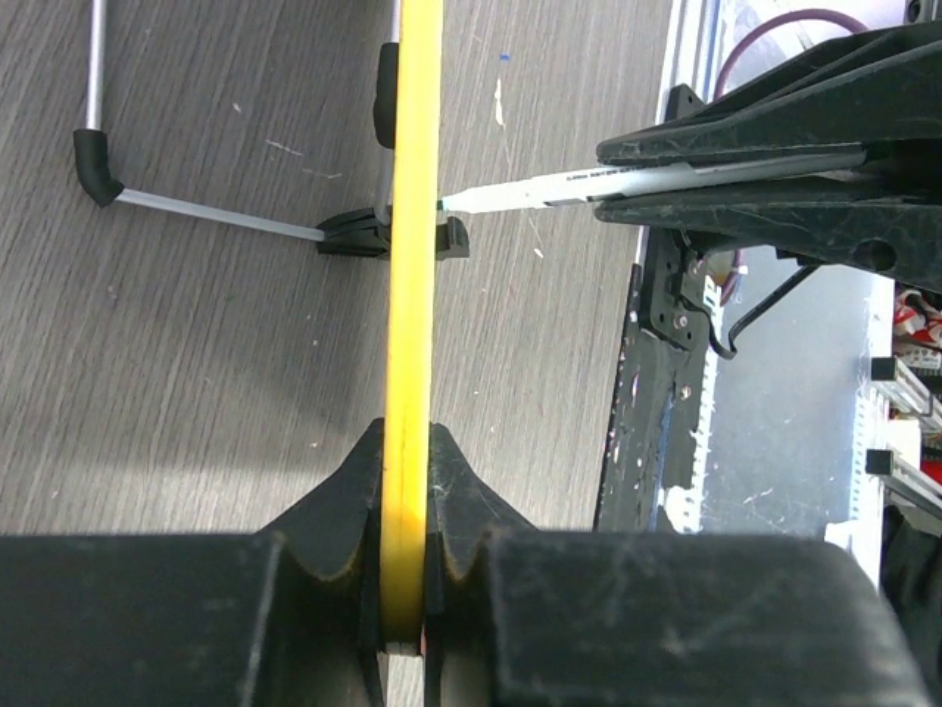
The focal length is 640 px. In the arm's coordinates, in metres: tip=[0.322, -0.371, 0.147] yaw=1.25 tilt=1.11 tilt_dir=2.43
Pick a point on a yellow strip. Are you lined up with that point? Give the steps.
Yellow strip: pixel (412, 254)
Spot straight below the gripper: (208, 430)
Offset right in the picture ~ -0.037 m (measured in the arm's xy plane; from this camera angle, the point appears right of the landing spot)
Offset up in the picture ~ 0.026 m
Picture right, in the arm's axes = (cos(yaw), sin(yaw)) = (cos(1.25), sin(1.25)) = (0.315, 0.949)
Picture up, in the arm's axes = (-sin(yaw), cos(yaw)) = (-0.949, 0.315)
Move = offset right * picture right + offset up * picture up = -0.037 * (0.315, 0.949) + 0.026 * (-0.949, 0.315) = (-0.036, -0.027) m
Target = tip + move = (0.322, -0.371) + (-0.036, -0.027) = (0.286, -0.398) m
Distance to move = sqrt((-0.036)**2 + (-0.027)**2) = 0.045 m
Lined up (within 0.02 m)? 0.045 >= 0.02, so no
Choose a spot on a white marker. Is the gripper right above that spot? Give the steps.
White marker: pixel (590, 184)
Spot straight below the gripper: (208, 430)
Offset right in the picture ~ 0.065 m
Offset up in the picture ~ 0.074 m
Picture right, in the arm's axes = (cos(yaw), sin(yaw)) = (cos(1.25), sin(1.25)) = (0.315, 0.949)
Picture up, in the arm's axes = (-sin(yaw), cos(yaw)) = (-0.949, 0.315)
Move = offset right * picture right + offset up * picture up = 0.065 * (0.315, 0.949) + 0.074 * (-0.949, 0.315) = (-0.050, 0.085) m
Target = tip + move = (0.322, -0.371) + (-0.050, 0.085) = (0.272, -0.286) m
Distance to move = sqrt((-0.050)**2 + 0.085**2) = 0.099 m
Lined up (within 0.02 m)? 0.099 >= 0.02, so no
